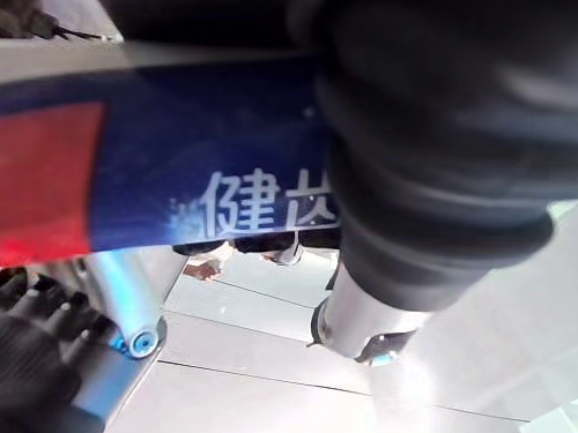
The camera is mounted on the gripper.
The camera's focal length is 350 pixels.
A string stretched from the surface at 510,198 to the surface at 95,59 would measure 3.0 in.
From the viewpoint of this photo, the surface at 228,200 is 3.8 in away.
The surface at 225,189 appears at a camera distance of 3.7 in.
From the surface at 278,50 to the surface at 437,44 it is 1.1 in.
Of the two, the surface at 309,102 and the surface at 437,44, the farther is the surface at 309,102.
